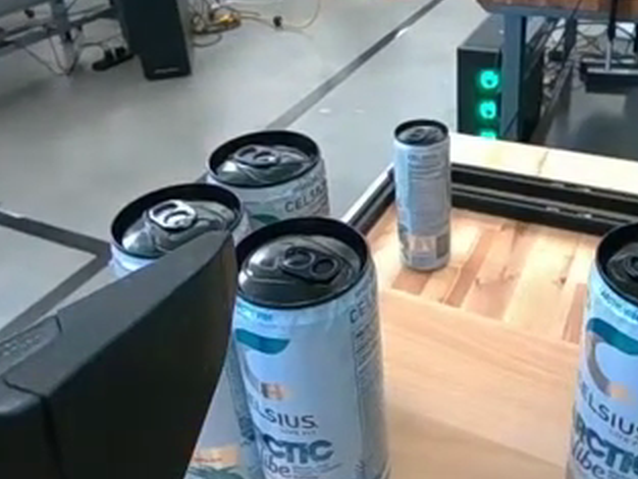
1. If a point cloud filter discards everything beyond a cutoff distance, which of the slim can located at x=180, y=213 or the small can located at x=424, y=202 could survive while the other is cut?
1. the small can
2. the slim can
2
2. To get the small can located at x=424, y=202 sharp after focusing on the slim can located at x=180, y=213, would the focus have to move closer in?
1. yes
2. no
2
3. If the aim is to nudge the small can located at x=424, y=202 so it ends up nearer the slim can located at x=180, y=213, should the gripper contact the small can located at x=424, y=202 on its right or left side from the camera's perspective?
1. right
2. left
1
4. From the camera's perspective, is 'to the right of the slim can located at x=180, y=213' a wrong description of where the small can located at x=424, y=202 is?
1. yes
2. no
2
